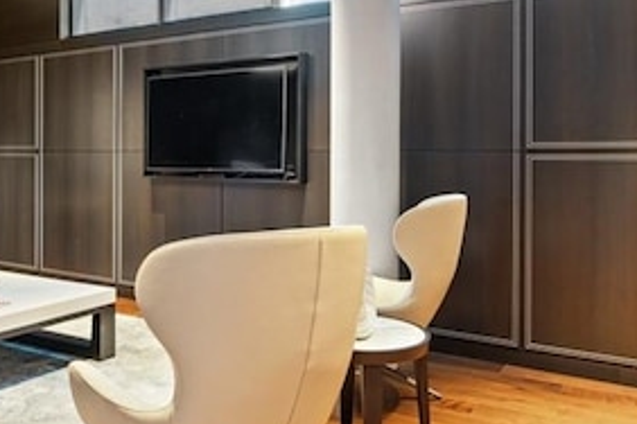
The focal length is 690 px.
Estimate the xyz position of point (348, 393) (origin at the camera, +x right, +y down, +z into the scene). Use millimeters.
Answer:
(125, 812, 3254)

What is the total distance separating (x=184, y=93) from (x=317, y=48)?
3.88 ft

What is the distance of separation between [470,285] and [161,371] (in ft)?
6.14

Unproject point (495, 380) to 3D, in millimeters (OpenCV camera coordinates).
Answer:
(938, 890, 3937)

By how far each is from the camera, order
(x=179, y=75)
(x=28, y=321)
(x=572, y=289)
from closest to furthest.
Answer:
(x=28, y=321) < (x=572, y=289) < (x=179, y=75)

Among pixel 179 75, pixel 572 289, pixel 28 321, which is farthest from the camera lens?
pixel 179 75

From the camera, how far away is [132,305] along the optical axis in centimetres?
554

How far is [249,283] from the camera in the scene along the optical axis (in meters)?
1.76

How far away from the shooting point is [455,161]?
4.28 meters

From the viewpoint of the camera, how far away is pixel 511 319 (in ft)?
13.7

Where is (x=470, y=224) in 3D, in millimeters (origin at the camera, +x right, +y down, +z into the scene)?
(897, 58, 4279)

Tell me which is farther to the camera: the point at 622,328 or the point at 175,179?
the point at 175,179

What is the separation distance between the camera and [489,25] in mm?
4105

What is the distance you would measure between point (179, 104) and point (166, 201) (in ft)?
2.64

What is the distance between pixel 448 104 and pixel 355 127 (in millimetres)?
693

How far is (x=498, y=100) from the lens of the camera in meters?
4.13

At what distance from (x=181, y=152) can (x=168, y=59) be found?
78 cm

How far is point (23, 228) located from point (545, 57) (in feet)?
16.1

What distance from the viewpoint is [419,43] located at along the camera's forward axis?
432cm

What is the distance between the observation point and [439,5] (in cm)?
424

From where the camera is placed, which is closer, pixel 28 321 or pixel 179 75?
pixel 28 321

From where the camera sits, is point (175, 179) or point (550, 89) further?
point (175, 179)

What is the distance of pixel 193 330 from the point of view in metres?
1.75
